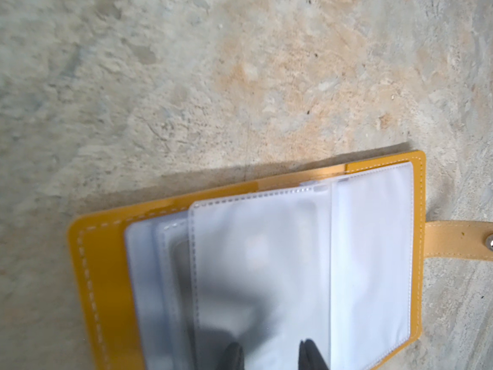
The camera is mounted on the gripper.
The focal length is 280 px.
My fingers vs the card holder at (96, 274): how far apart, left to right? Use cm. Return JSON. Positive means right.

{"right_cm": -4.7}

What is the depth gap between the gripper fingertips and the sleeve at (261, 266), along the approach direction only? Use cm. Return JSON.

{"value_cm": 1.8}

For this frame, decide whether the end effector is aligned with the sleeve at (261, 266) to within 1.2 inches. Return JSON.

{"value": true}

